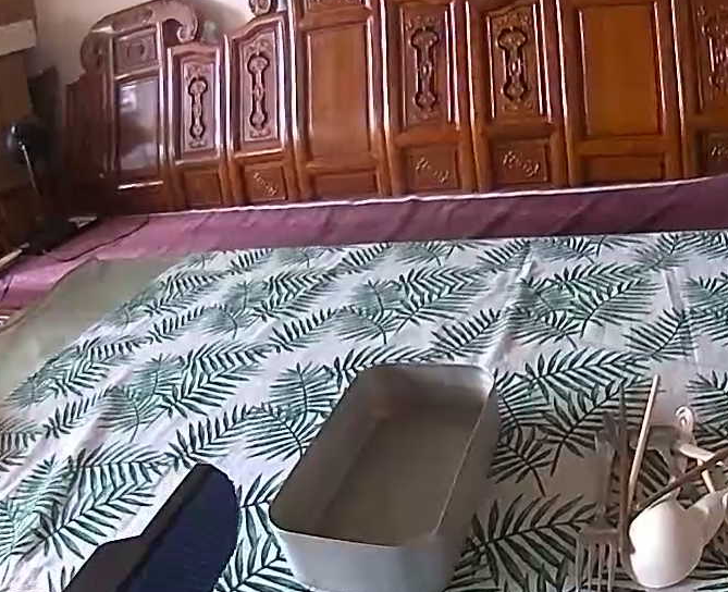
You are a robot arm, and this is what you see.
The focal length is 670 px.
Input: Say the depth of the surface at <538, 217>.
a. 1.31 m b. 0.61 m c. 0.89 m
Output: a
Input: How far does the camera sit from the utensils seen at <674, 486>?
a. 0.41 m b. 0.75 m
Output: a
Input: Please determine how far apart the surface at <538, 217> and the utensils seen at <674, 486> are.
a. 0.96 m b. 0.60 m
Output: a
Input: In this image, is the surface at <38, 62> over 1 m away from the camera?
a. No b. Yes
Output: b
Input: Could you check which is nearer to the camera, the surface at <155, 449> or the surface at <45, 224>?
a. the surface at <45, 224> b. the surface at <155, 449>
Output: b
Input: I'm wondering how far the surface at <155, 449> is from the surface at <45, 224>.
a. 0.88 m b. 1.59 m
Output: b
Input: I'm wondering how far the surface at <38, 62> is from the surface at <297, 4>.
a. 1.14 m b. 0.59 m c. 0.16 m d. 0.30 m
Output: a
